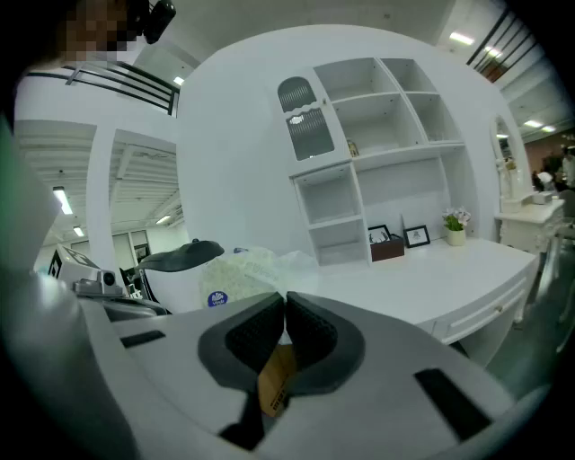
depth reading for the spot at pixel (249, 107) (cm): 92.4
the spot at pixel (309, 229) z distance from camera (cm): 65.3
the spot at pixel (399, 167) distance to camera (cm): 66.1
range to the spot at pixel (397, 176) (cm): 67.4
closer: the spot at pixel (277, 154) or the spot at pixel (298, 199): spot at pixel (298, 199)
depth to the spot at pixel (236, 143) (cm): 100.2
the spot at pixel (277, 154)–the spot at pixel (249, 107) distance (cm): 57.7
